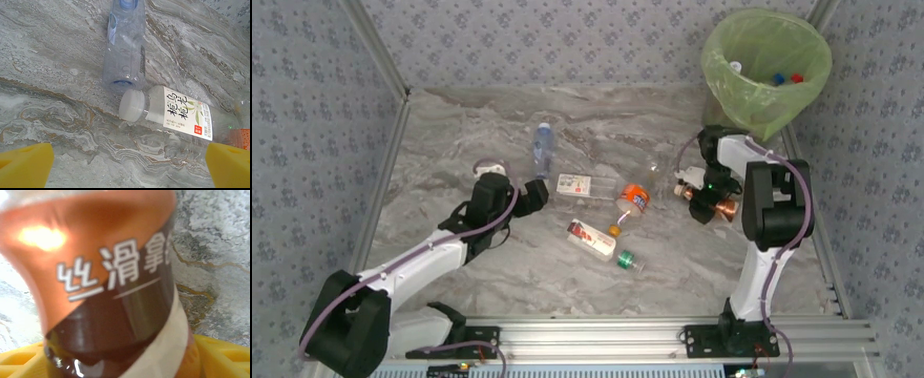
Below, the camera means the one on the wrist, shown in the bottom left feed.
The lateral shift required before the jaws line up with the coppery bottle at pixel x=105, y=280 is 9 mm left.
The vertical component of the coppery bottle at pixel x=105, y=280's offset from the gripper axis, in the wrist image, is 49 mm up.
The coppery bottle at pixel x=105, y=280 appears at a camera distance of 57 mm.
